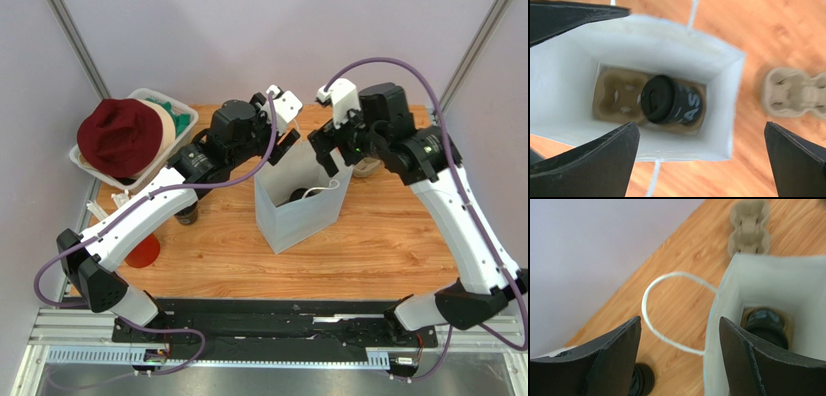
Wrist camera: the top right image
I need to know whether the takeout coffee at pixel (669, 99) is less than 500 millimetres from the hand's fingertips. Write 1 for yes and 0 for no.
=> 1
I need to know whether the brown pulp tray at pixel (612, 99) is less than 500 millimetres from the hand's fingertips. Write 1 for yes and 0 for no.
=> 1
